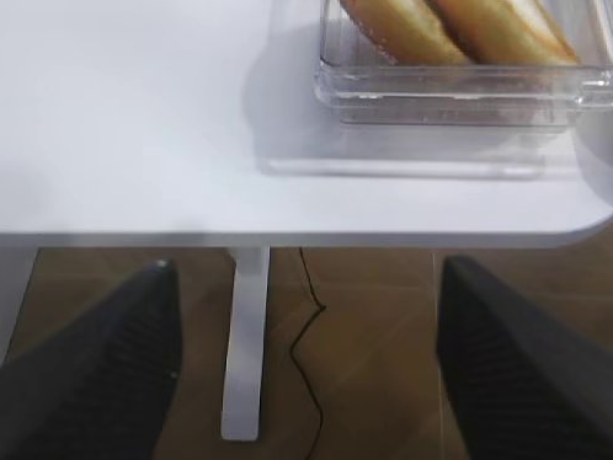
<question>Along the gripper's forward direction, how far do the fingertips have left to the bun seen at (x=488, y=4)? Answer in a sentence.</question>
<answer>Along the tool axis, the bun seen at (x=488, y=4) sits beyond the tool tip by 155 mm.</answer>
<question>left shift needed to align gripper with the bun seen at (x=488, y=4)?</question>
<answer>No.</answer>
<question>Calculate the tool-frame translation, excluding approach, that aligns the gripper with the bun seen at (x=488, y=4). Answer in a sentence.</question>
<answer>To line the gripper up with the bun seen at (x=488, y=4) in its own frame, it should move 77 mm right and 49 mm up.</answer>
